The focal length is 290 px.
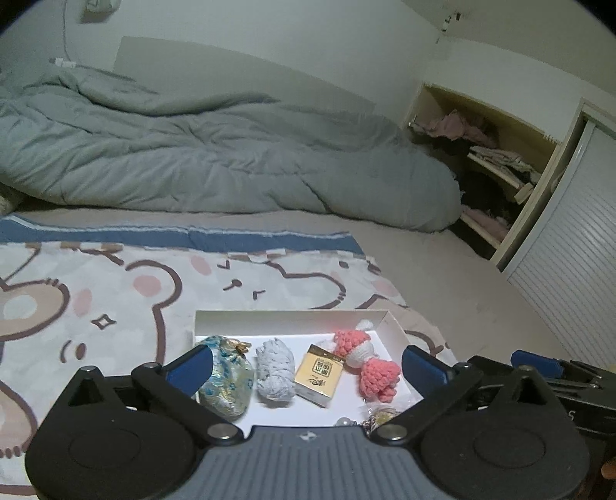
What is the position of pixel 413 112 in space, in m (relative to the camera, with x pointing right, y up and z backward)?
(0.568, 0.894, -1.257)

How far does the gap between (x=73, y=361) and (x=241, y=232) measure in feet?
1.408

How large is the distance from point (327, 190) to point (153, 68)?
2.608 feet

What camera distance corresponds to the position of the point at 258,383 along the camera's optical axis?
1.032 ft

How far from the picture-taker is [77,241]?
36.7 cm

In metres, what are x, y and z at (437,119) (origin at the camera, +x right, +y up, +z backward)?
(0.671, 0.828, -1.190)

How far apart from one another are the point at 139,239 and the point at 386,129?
1.075 meters

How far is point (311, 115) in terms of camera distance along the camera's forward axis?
91.6 centimetres

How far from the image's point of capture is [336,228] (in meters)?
0.779

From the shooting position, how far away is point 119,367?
0.905 feet

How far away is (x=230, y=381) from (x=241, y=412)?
0.043 metres

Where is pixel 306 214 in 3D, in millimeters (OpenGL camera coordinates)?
(-1, 181, -777)

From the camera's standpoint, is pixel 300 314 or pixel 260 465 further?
pixel 300 314

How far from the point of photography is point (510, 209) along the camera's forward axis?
1049 mm

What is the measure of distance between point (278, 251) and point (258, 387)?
30.8 centimetres

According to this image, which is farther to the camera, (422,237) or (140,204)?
(422,237)

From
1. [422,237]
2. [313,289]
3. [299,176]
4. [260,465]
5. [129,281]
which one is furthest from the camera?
[422,237]

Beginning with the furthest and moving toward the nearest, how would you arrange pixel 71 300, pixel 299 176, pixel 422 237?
pixel 422 237
pixel 299 176
pixel 71 300

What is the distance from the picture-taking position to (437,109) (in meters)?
1.272

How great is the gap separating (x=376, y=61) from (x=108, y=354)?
144.8 cm

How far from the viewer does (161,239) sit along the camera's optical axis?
0.477 metres

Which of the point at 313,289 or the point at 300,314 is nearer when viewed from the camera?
the point at 300,314

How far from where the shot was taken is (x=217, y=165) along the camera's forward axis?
63.2 centimetres
